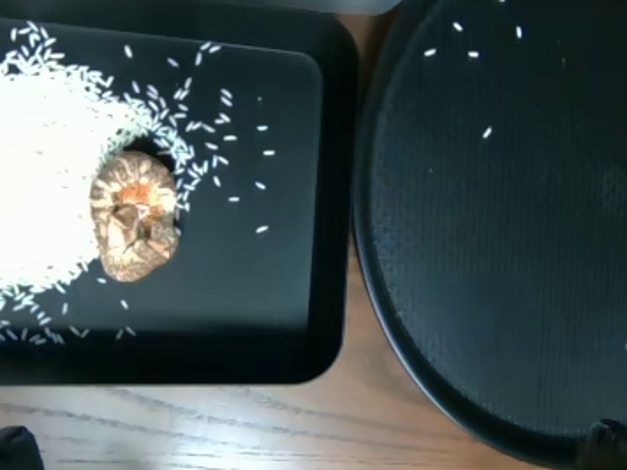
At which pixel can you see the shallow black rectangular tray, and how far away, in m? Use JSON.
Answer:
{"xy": [291, 315], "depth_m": 0.329}

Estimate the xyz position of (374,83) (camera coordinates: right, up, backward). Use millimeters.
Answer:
(34, 85, -324)

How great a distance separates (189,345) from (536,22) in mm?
280

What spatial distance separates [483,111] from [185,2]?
18.0 centimetres

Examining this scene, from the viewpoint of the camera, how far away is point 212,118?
0.310 meters

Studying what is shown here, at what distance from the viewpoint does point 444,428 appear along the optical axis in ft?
1.165

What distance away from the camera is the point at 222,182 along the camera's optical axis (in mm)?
314

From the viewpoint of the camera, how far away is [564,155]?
1.176ft

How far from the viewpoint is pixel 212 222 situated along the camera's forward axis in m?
0.314

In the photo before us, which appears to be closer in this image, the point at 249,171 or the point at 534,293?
the point at 249,171

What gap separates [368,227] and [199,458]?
164 mm

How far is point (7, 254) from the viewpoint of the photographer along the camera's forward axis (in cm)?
29.2

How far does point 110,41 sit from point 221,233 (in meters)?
0.114

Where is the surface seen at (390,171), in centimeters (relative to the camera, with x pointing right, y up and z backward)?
(4.4, 3.6, -33.4)

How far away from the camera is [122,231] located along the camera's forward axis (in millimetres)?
281

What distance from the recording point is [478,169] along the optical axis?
34.6cm

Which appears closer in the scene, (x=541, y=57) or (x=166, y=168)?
(x=166, y=168)

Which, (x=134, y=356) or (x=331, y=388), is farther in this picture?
(x=331, y=388)
